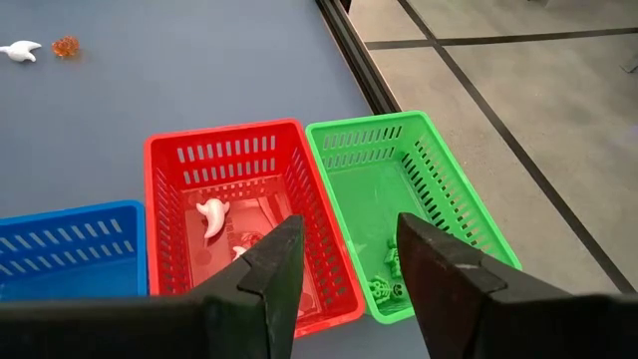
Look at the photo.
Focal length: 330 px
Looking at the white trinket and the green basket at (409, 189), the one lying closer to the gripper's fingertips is the white trinket.
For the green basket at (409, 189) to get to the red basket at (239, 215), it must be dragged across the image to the left.
